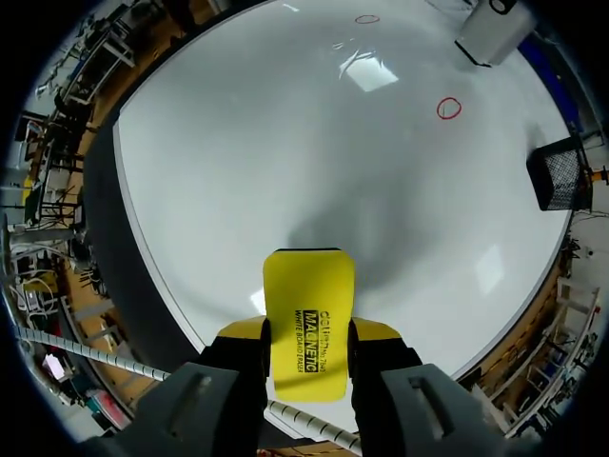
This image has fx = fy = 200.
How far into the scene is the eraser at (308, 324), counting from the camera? Approx. 3.7 inches.
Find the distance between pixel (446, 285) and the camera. Approx. 5.7 inches.
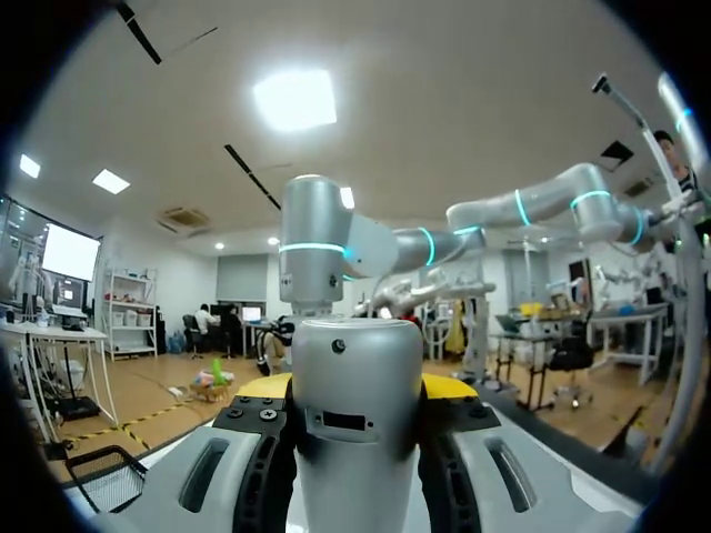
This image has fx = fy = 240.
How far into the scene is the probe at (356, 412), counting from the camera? Approx. 2.7 inches.
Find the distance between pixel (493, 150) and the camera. Approx. 80.6 inches.
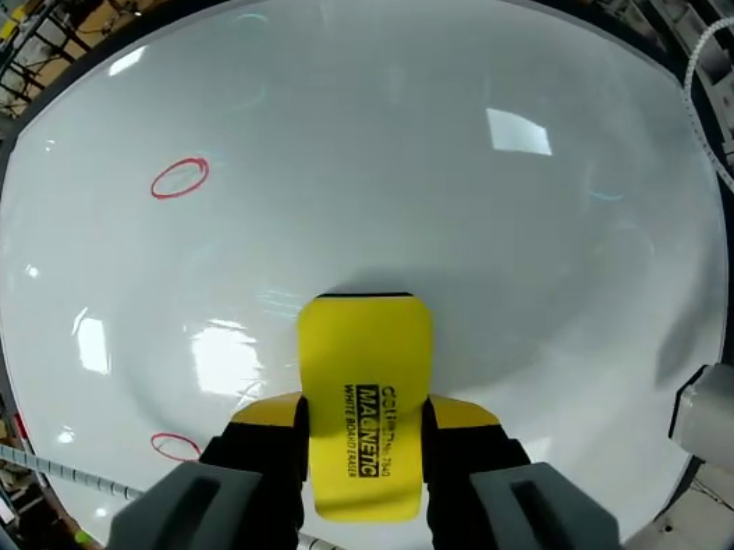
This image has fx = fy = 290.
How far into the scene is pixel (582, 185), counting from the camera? Approx. 5.1 inches.
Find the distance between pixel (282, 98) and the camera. Approx. 5.1 inches.
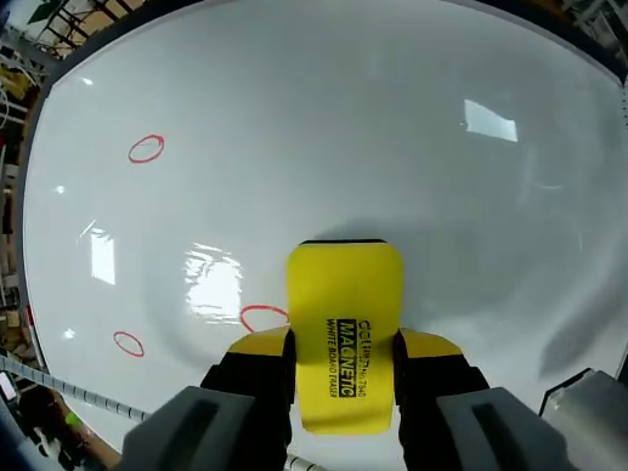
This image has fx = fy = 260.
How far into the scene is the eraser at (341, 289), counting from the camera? Approx. 3.8 inches.
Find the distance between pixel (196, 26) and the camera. Approx. 5.9 inches.
